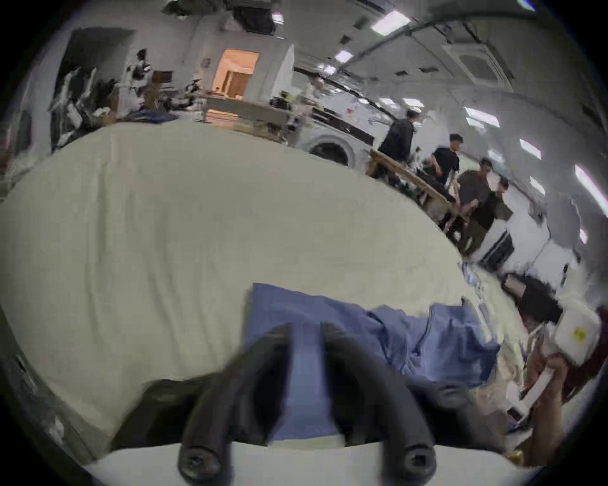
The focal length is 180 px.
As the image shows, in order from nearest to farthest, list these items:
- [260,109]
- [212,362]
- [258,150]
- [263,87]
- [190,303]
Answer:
[212,362] < [190,303] < [258,150] < [260,109] < [263,87]

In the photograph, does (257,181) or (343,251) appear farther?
(257,181)

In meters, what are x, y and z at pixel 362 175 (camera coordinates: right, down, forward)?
(0.352, -0.416, 1.010)

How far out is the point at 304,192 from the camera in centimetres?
45.5

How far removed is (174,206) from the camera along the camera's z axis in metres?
0.237

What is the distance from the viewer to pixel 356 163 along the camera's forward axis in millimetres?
1391

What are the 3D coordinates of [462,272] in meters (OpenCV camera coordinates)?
(0.695, 0.128, 0.590)

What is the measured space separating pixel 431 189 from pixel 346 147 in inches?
40.37

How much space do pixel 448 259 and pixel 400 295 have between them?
21.17 inches

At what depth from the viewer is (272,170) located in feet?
1.637

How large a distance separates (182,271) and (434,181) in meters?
2.758

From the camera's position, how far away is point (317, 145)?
50.60 inches

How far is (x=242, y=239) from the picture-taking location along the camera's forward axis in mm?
249

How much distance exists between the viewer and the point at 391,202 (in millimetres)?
810

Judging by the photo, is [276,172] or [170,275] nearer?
[170,275]

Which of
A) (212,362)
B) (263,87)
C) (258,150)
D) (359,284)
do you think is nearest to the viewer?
(212,362)

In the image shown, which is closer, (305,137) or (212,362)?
(212,362)

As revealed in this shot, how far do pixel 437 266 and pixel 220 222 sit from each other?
0.625 metres

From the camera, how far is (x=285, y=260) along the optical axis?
0.830 ft

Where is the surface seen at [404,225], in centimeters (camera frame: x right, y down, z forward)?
(38.5, -7.1, 62.4)

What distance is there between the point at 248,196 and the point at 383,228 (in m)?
0.381

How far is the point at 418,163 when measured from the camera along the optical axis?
3.920m

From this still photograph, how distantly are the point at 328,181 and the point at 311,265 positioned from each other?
0.445 metres
